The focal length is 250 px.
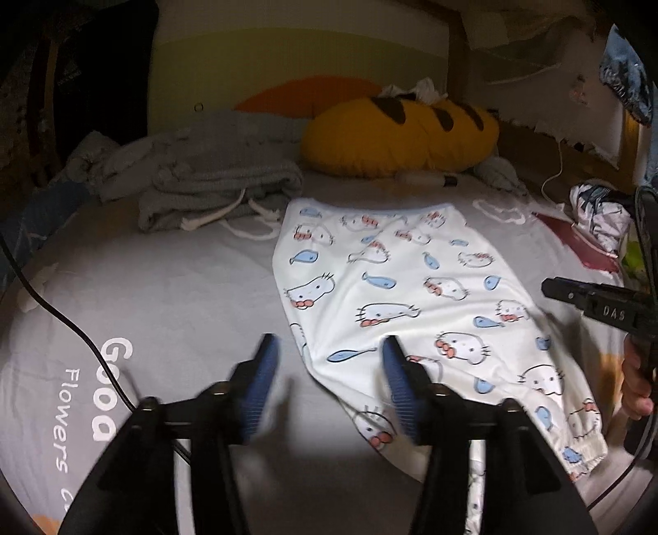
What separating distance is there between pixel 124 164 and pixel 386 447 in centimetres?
88.3

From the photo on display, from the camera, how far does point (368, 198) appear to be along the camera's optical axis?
0.45 m

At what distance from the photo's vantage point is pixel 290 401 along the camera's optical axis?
0.15 meters

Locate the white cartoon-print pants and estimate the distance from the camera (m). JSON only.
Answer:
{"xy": [395, 296], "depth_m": 0.219}

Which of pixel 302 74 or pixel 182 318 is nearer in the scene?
pixel 182 318

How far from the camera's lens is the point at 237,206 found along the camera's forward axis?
38.3cm

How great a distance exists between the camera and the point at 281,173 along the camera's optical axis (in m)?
0.39

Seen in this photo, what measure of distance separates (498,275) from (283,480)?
291 millimetres

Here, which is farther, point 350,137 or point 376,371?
point 350,137

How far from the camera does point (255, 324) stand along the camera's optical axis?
0.20m

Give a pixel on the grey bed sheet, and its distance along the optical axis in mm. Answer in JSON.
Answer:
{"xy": [165, 287], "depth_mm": 225}

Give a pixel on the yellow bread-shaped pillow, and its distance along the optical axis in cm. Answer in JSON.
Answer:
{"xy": [399, 139], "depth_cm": 50.2}

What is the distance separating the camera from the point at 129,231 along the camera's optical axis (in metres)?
0.33

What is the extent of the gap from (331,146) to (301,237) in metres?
0.31

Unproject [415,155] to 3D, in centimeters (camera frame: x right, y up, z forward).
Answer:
(21.4, 29.0, 54.3)

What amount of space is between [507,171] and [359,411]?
853mm

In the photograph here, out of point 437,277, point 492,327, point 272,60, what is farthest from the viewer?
point 272,60

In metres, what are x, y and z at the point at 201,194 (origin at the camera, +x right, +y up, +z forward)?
(-0.199, 0.127, 0.351)

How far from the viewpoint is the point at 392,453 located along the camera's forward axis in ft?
0.39

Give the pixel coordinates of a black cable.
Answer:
(74,325)

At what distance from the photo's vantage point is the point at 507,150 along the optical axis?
2.709ft
